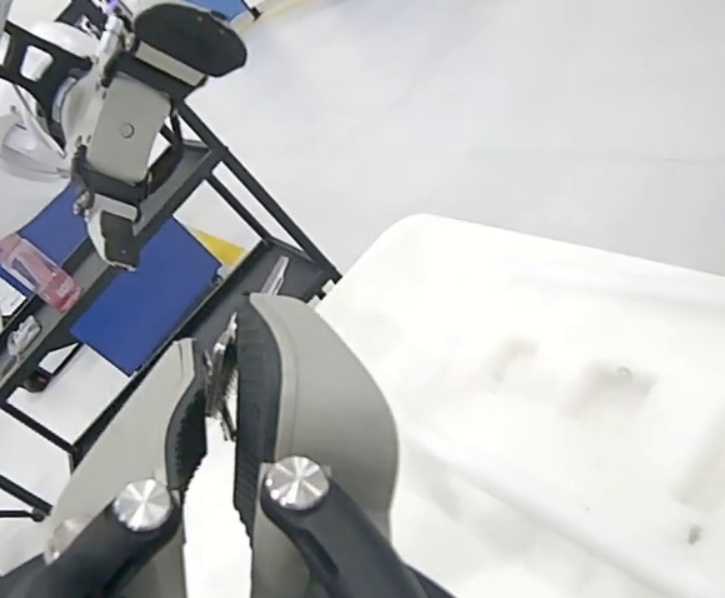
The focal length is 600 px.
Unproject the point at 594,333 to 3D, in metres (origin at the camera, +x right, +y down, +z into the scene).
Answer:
(0.179, 0.026, 0.506)

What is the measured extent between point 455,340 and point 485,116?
172.8cm

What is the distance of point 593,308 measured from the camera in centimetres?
52.2

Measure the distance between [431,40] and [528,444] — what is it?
8.882 ft

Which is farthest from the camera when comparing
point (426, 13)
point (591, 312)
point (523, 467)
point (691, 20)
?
point (426, 13)

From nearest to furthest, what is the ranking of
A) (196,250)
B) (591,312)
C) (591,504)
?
1. (591,504)
2. (591,312)
3. (196,250)

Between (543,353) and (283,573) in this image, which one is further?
(543,353)

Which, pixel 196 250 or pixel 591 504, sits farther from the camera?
pixel 196 250

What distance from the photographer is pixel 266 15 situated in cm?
531.0

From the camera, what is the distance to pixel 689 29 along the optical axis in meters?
1.816

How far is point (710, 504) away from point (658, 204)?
122.1 cm

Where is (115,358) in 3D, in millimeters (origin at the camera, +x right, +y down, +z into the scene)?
(-992, 228, 2266)

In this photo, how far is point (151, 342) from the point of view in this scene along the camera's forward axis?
2.312 meters

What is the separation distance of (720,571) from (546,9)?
2449 millimetres

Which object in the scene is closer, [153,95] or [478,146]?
[153,95]

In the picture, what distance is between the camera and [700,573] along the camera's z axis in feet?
1.154

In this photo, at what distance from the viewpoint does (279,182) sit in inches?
112.85

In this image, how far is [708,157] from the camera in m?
1.470

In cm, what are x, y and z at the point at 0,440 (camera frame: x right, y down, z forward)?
(-199.1, 77.1, 295.7)

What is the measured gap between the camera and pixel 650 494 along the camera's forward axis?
1.313ft

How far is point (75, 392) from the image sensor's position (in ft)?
9.216

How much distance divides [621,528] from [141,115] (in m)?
0.386

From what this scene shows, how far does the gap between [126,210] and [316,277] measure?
0.963m
